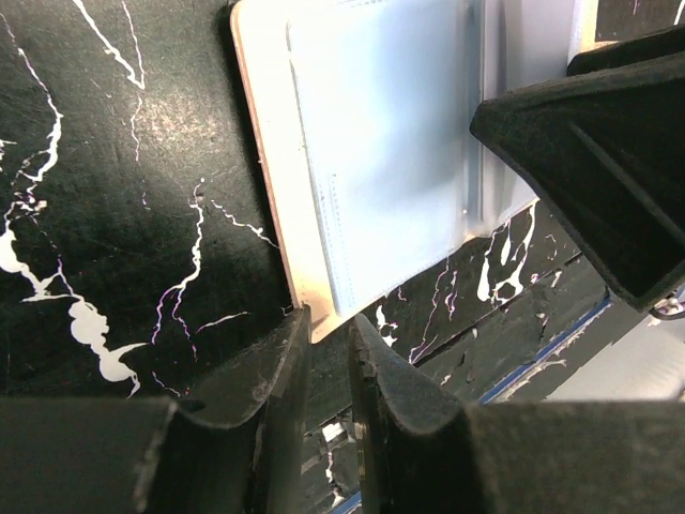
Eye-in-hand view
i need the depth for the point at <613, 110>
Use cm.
It's roughly 12.3 centimeters from the lens.
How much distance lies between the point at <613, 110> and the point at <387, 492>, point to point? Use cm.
My estimate is 11.5 centimeters.
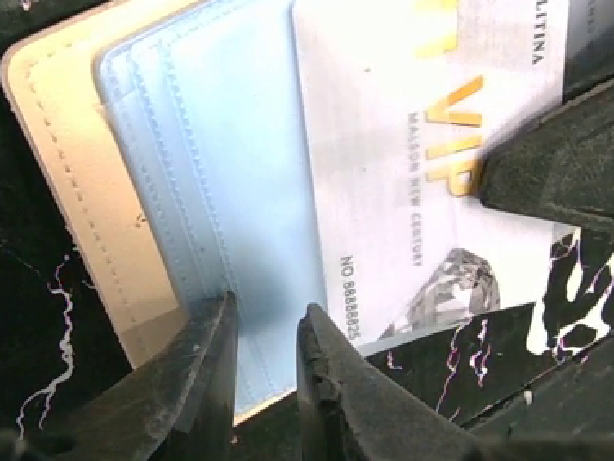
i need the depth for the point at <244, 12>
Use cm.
It's roughly 12.1 centimeters from the lens.
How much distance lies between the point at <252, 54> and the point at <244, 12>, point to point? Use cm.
My estimate is 0.8 centimeters.
